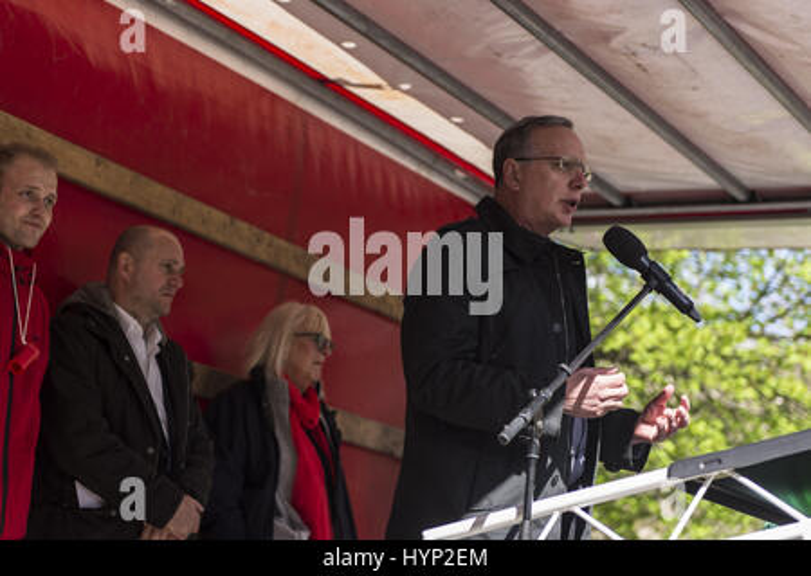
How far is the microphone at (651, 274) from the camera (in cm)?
341.2
